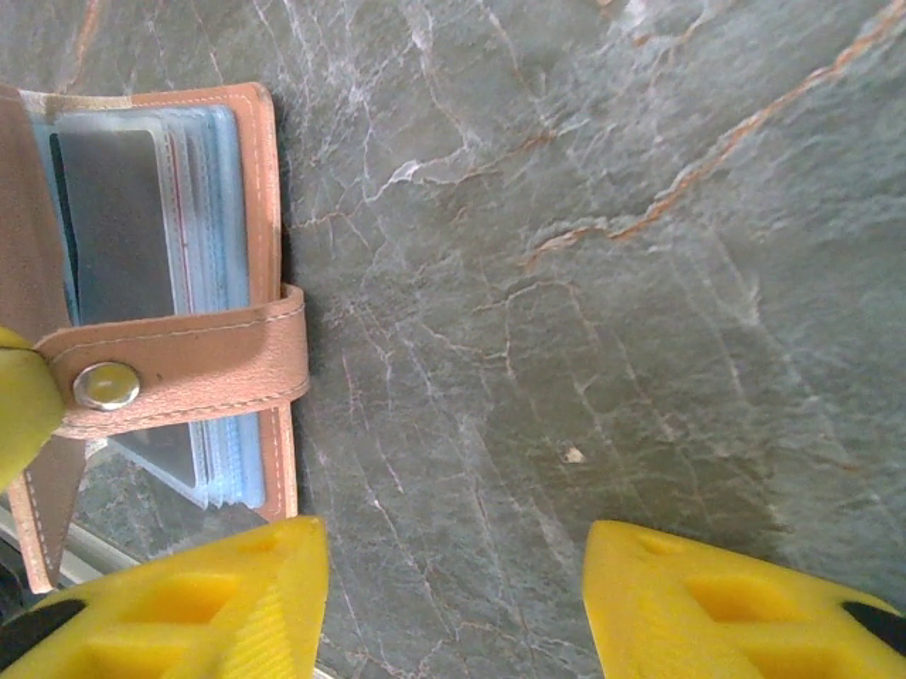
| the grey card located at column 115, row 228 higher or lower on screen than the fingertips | higher |
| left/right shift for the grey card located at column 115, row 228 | 80 mm to the left |
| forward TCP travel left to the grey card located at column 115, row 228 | 57 mm |
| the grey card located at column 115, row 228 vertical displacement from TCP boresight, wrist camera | 39 mm up |
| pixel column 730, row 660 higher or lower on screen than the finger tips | lower |
